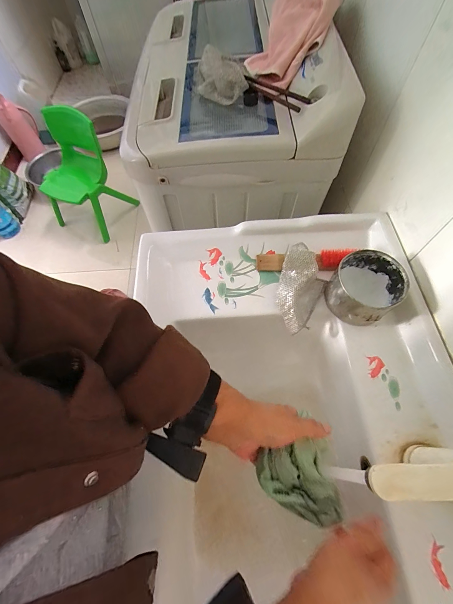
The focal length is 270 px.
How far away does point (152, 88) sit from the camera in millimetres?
605

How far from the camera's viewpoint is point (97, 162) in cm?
169.8

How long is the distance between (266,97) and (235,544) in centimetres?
79.5

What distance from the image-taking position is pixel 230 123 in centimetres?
56.4

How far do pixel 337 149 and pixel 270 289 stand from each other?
0.280 m

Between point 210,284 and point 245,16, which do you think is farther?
point 245,16

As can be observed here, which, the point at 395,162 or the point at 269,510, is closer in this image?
the point at 269,510

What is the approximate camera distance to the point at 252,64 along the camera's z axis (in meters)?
0.618

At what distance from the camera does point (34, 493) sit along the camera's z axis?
16.5cm

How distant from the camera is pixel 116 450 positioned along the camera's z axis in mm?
211

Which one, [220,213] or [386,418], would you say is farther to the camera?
[220,213]

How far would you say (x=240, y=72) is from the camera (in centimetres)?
50.5

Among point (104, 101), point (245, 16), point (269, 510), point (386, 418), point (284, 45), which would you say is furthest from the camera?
point (104, 101)

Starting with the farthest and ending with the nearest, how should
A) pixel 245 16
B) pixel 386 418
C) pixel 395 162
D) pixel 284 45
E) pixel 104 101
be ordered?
pixel 104 101 > pixel 245 16 > pixel 284 45 > pixel 395 162 > pixel 386 418

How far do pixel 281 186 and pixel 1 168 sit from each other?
1.891 meters

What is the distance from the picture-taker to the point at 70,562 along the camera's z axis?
18.9cm

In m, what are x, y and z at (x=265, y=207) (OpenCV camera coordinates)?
(0.091, -0.223, 0.632)

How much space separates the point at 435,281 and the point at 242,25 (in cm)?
92.7

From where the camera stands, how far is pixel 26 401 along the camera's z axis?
159mm

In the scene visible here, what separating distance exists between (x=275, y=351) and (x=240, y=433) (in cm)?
20.0

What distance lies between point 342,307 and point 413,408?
0.575 ft

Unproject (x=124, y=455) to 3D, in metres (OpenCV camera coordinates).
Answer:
(-0.084, 0.127, 0.220)

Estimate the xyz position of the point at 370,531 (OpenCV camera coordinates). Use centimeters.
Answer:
(15.3, 24.4, 28.3)
